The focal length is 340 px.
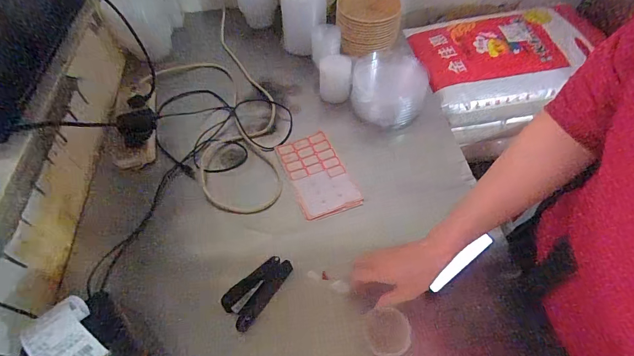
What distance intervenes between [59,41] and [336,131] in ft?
1.894

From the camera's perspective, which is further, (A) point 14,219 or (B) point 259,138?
(B) point 259,138

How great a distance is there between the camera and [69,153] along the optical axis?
25.04 inches

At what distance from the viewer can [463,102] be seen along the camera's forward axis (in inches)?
34.14

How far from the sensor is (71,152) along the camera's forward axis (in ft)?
2.098

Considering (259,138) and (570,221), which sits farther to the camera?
(259,138)

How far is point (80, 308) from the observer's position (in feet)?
1.420

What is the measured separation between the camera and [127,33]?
752 millimetres

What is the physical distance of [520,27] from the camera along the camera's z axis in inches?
38.30

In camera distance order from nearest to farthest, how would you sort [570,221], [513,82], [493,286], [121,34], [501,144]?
1. [570,221]
2. [493,286]
3. [121,34]
4. [513,82]
5. [501,144]

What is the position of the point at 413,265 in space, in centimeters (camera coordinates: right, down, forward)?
(13.2, 12.0, 46.0)

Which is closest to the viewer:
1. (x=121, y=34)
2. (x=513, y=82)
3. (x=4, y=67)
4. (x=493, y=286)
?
(x=493, y=286)

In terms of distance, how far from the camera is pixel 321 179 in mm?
699

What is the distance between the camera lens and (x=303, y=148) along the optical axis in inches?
29.21

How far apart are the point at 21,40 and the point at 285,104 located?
0.498m

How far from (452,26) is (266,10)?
561mm

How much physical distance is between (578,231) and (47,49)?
0.917 meters

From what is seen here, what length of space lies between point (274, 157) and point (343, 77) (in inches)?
9.81

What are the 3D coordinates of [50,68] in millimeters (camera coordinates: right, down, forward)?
(-515, -212, 650)

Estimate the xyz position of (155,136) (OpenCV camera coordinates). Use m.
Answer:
(-0.345, -0.088, 0.719)

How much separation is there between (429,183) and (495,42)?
0.519 m

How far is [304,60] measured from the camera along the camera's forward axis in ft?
2.996

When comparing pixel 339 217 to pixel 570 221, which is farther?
pixel 339 217
